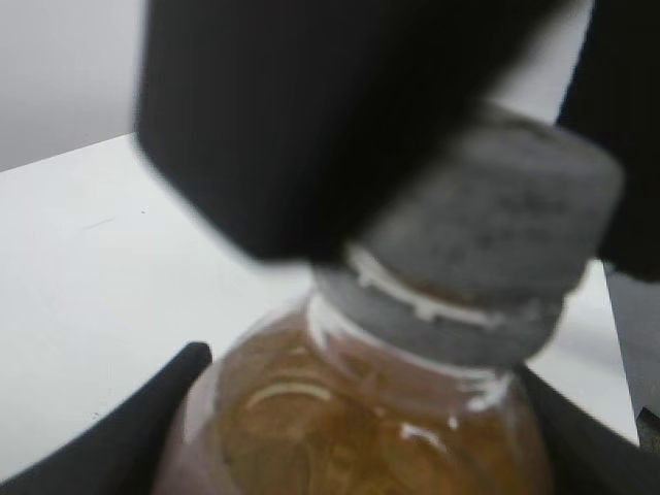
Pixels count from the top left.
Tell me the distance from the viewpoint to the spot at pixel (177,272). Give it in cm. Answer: 40.6 centimetres
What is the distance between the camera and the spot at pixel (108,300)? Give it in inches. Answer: 14.3 inches
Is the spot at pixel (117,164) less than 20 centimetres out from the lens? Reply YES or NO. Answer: NO
